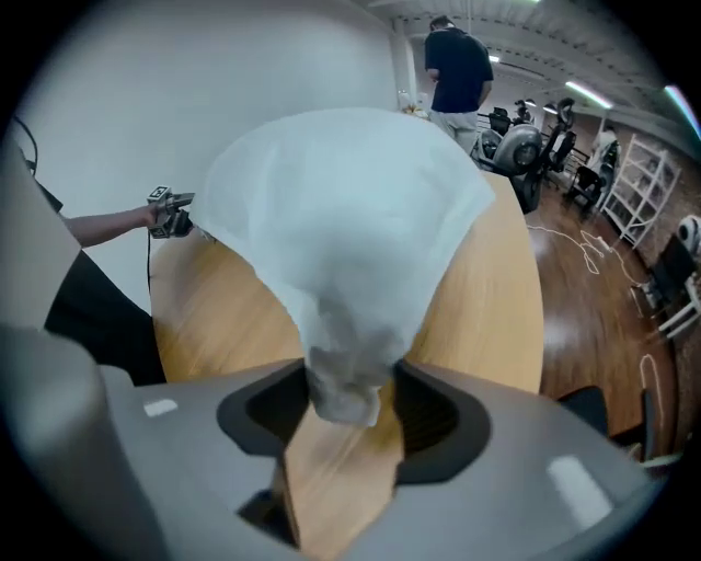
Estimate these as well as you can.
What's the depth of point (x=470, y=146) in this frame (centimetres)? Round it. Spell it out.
ninety-five centimetres
